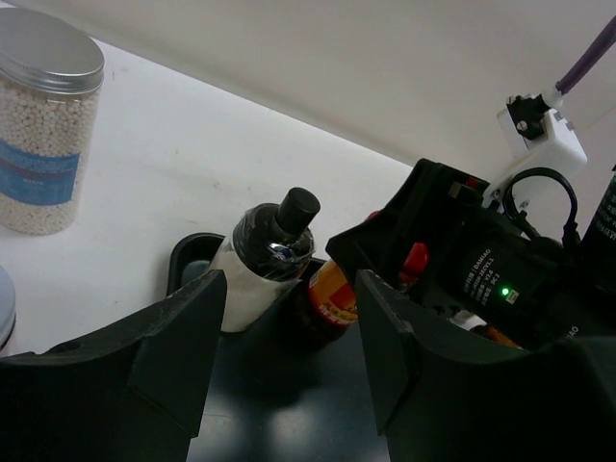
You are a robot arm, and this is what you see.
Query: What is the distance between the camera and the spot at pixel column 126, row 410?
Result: Maybe 71 mm.
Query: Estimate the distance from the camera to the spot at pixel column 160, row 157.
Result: I'd say 412 mm.
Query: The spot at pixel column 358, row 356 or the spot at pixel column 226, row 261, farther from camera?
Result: That would be the spot at pixel column 358, row 356.
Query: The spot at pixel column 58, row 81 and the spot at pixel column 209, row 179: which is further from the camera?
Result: The spot at pixel column 209, row 179 is the more distant one.
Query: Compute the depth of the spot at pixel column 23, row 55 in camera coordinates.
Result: 197 mm.
